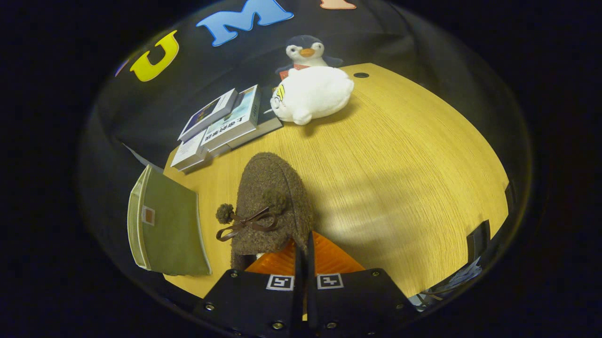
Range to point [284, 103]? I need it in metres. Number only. 0.295
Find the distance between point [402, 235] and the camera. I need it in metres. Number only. 0.168
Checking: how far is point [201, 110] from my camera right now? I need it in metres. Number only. 0.457
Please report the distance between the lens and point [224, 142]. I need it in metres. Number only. 0.356
